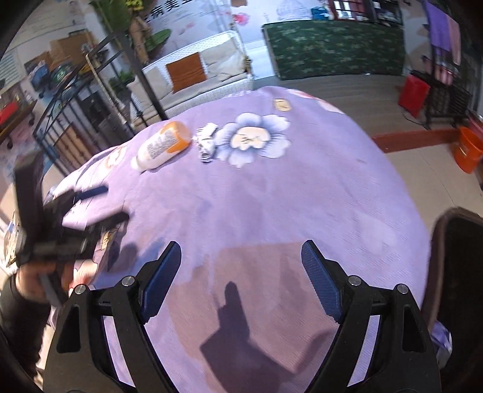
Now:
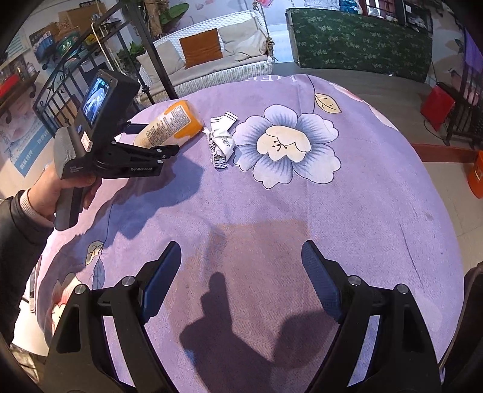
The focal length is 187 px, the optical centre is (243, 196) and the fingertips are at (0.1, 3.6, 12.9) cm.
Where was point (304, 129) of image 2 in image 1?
[264, 126]
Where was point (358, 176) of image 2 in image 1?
[303, 148]
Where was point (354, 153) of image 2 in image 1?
[301, 134]
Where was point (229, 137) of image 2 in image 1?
[211, 138]
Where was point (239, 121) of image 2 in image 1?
[218, 128]
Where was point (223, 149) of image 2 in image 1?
[207, 148]
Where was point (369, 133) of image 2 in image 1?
[313, 119]
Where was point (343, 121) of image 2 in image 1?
[294, 115]
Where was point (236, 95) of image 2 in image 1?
[215, 109]
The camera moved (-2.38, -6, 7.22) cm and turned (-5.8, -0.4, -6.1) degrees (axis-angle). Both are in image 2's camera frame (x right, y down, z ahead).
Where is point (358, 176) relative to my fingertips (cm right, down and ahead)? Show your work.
In image 1: (303, 148)
Lens distortion: too large to triangulate
Estimated depth ≈ 16.1 cm
Right of the camera ≈ 11.6 cm
Down from the camera ≈ -2.0 cm
From the fingertips = (right, down, depth) - fingertips = (11.6, -2.0, 16.1) - (0.1, 3.6, 12.9) = (11.5, -5.6, 3.2) cm
Would closing now pinch that exact spot? no
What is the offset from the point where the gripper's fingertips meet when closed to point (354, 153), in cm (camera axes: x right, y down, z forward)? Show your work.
In image 1: (301, 134)
Lens distortion: too large to triangulate
Estimated depth ≈ 17.6 cm
Right of the camera ≈ 12.4 cm
Down from the camera ≈ -4.7 cm
From the fingertips = (right, down, depth) - fingertips = (12.4, -4.7, 17.6) - (0.1, 3.6, 12.9) = (12.3, -8.3, 4.7) cm
Would closing now pinch that exact spot? no
